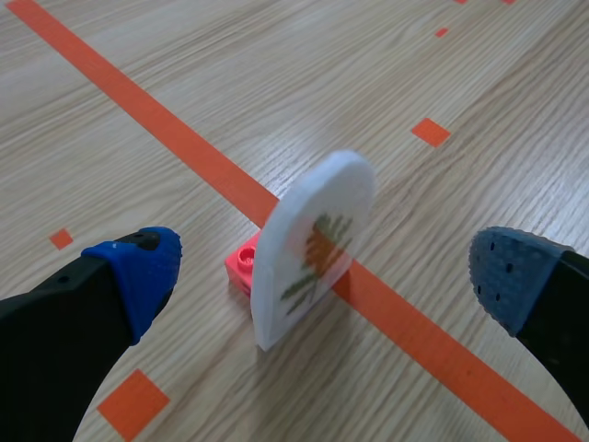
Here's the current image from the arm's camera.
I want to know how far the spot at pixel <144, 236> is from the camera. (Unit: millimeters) 94 millimeters
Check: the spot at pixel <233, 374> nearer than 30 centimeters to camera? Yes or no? yes
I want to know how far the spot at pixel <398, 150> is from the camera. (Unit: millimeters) 216 millimeters
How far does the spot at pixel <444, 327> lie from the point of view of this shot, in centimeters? 16.0 centimeters
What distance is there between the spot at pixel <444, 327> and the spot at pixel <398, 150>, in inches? 4.2 inches
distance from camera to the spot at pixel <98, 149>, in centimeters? 20.8 centimeters
